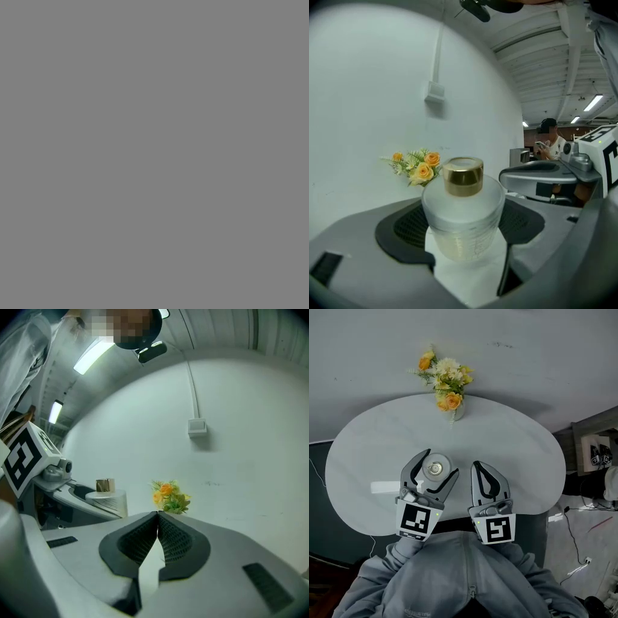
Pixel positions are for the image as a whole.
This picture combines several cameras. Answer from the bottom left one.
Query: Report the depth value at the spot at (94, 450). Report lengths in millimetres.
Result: Approximately 834 mm.
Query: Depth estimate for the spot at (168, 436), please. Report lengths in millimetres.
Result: The spot at (168, 436) sits about 478 mm away.
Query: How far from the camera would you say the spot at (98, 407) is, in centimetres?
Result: Looks like 104.4 cm.
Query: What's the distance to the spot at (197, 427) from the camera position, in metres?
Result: I'd say 0.372 m.
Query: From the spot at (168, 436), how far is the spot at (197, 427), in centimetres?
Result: They're about 15.7 cm apart.
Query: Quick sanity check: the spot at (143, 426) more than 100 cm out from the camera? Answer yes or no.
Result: No
